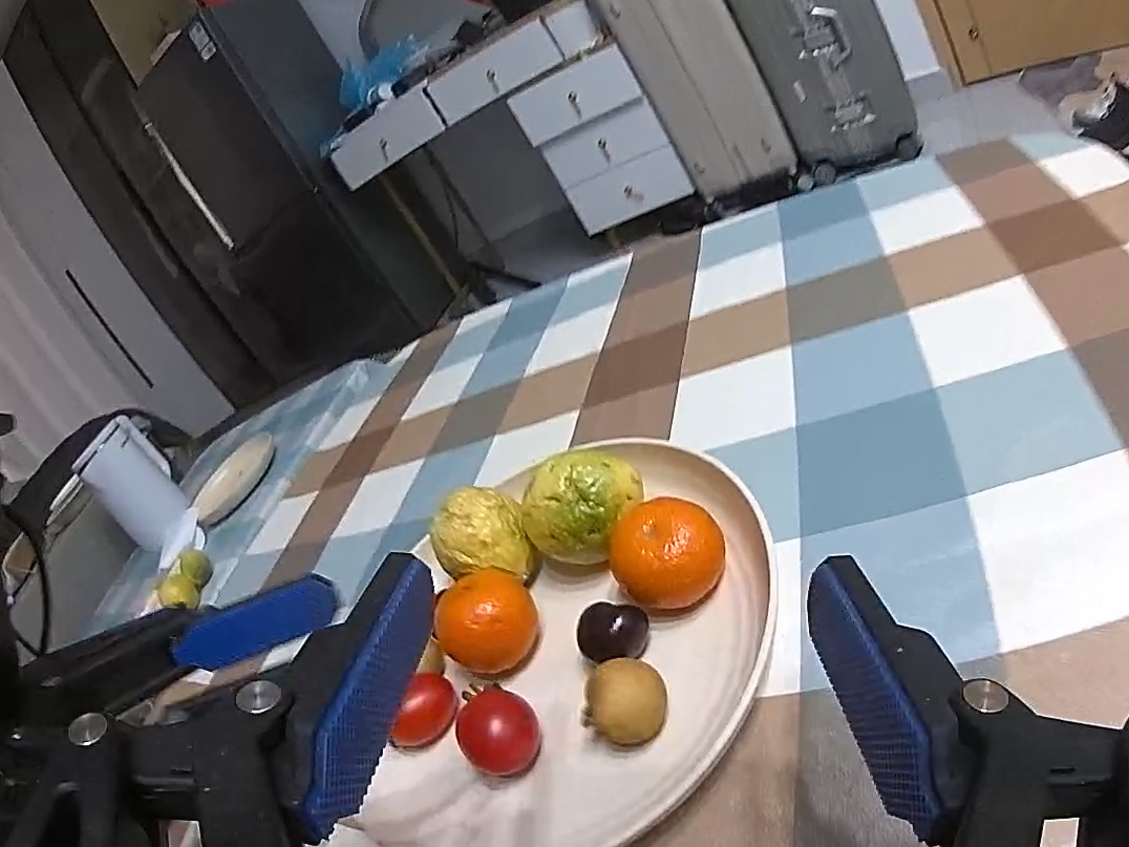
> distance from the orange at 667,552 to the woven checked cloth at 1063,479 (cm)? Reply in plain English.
The segment joining the orange at 667,552 and the woven checked cloth at 1063,479 has a length of 14.6 cm.
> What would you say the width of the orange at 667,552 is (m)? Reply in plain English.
For the orange at 667,552, the width is 0.042 m.
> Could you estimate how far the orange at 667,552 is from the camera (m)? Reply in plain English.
In this image, the depth of the orange at 667,552 is roughly 0.218 m.
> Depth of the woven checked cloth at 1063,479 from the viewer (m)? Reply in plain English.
Seen from the camera, the woven checked cloth at 1063,479 lies at a depth of 0.190 m.
